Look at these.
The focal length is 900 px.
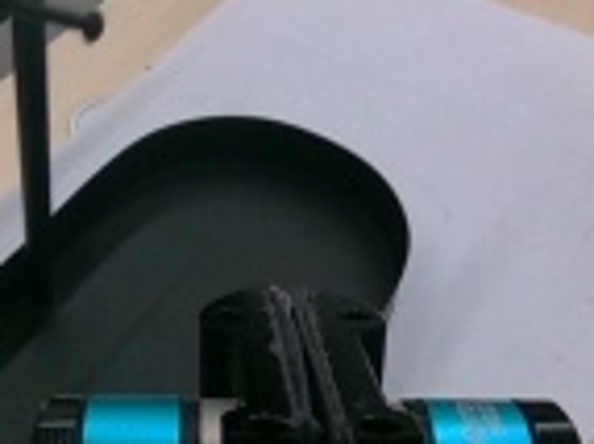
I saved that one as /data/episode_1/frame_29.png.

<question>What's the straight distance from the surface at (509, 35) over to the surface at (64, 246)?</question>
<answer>0.336 m</answer>
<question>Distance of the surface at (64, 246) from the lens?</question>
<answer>0.424 m</answer>
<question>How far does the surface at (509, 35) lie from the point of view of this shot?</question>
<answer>0.613 m</answer>
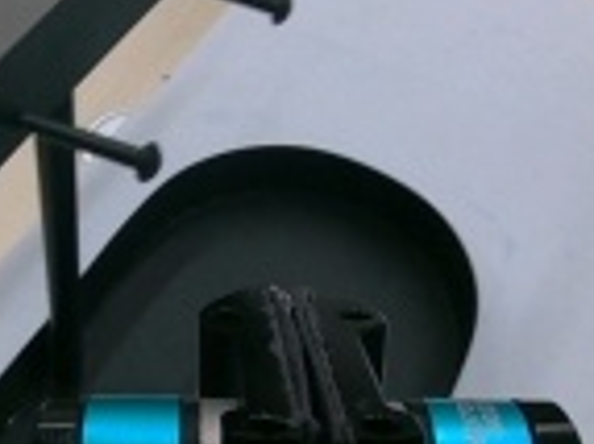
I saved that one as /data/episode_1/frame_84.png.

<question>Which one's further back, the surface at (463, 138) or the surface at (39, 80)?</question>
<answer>the surface at (463, 138)</answer>
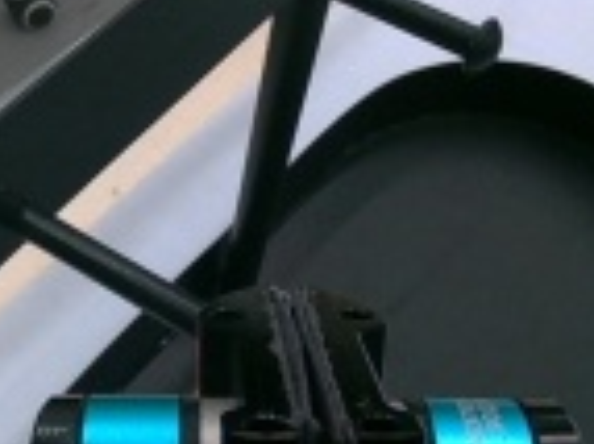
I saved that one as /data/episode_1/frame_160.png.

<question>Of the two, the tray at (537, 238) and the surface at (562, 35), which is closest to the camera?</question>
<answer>the tray at (537, 238)</answer>
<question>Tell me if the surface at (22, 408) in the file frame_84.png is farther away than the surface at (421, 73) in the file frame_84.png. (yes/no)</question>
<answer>no</answer>
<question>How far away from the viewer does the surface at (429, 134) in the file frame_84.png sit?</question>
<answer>0.485 m</answer>
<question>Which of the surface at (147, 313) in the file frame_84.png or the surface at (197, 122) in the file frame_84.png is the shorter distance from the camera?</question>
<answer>the surface at (147, 313) in the file frame_84.png</answer>
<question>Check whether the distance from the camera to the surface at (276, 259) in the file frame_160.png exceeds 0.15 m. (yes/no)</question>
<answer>yes</answer>
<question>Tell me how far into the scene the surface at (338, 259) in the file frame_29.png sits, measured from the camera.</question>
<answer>0.455 m</answer>
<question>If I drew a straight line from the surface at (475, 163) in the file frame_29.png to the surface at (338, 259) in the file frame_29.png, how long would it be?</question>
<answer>0.112 m</answer>
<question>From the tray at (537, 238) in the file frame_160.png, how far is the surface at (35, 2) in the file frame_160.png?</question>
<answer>1.059 m</answer>
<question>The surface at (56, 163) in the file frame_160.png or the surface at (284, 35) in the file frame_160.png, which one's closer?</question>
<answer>the surface at (56, 163) in the file frame_160.png</answer>
